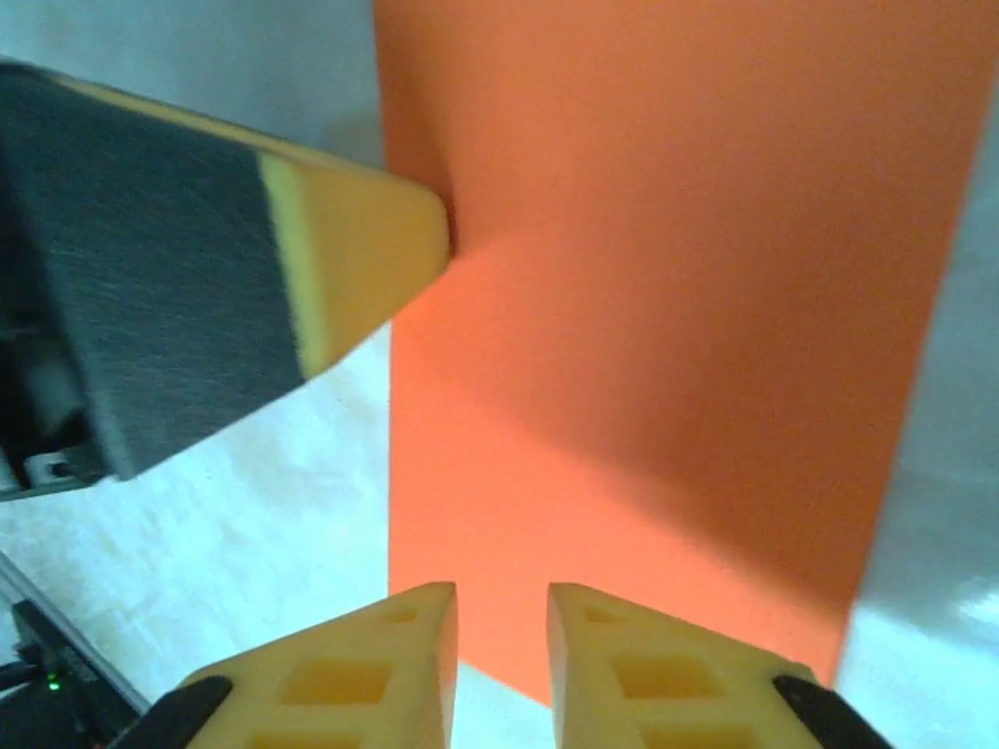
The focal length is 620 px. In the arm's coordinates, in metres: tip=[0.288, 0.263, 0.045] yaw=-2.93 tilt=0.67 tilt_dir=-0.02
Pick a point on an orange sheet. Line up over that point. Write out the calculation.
Orange sheet: at (653, 367)
Spot straight below the gripper: (606, 522)
Offset right in the picture ≈ 0.008 m
Offset up in the picture ≈ 0.032 m
Picture right, in the arm's axes = (cos(yaw), sin(yaw)) = (cos(-2.93), sin(-2.93)) = (-0.978, -0.210)
Picture up, in the arm's axes = (-sin(yaw), cos(yaw)) = (0.210, -0.978)
Move = offset right * picture right + offset up * picture up = 0.008 * (-0.978, -0.210) + 0.032 * (0.210, -0.978) = (-0.001, -0.033) m
New position = tip + move = (0.288, 0.263) + (-0.001, -0.033) = (0.287, 0.230) m
Length of the move = sqrt((-0.001)^2 + (-0.033)^2) = 0.033 m
Lined up to begin with (within 0.02 m)? 0.033 >= 0.02, so no
